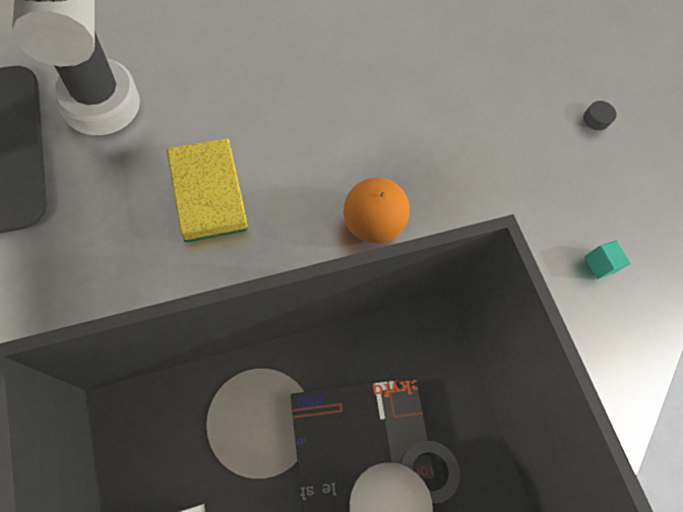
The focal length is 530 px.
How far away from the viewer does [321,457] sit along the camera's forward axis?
1.598 ft

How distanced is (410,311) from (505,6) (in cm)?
47.7

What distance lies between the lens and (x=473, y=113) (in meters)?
0.682

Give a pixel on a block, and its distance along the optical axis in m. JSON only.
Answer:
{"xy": [607, 259], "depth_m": 0.587}

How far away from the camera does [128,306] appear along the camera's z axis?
0.543 metres

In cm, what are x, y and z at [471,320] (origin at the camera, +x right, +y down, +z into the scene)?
(13.0, 6.5, 54.0)

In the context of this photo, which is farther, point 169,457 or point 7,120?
point 7,120

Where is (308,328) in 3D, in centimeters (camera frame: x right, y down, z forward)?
(-3.4, 7.5, 54.5)

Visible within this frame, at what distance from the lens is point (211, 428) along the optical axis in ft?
1.644

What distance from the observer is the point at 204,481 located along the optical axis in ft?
1.598

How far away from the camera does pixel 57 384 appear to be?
436 mm

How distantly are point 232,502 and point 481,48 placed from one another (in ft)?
2.064

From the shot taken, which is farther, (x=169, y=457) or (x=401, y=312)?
(x=401, y=312)

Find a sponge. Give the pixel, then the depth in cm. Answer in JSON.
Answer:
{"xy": [206, 190], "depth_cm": 57.4}

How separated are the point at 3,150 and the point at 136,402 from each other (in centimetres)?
32.6

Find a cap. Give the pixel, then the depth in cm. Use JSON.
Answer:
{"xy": [600, 115], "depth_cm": 68.1}

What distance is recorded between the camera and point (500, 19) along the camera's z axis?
2.454 ft

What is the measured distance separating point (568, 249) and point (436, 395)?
23.6 cm

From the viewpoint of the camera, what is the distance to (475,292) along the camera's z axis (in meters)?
0.515
